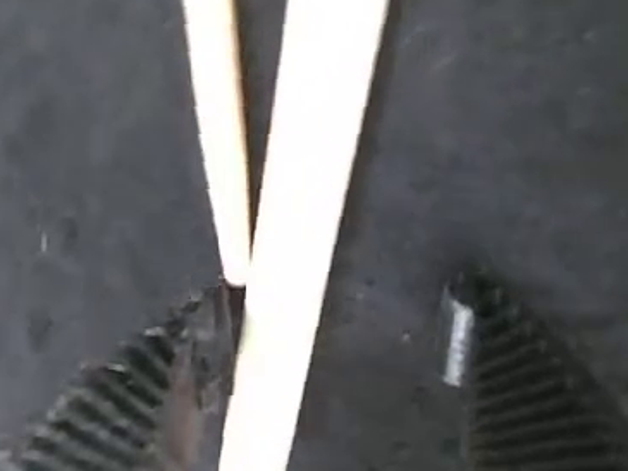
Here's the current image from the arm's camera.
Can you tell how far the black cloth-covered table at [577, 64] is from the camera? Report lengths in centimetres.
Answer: 10.1 centimetres.
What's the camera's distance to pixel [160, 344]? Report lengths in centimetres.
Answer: 11.0 centimetres.
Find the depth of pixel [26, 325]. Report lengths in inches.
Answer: 5.1 inches.
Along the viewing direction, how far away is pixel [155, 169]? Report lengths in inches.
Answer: 4.4 inches.
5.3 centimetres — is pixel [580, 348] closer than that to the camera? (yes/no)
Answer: No.
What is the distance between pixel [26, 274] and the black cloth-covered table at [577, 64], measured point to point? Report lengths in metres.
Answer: 0.087 metres.
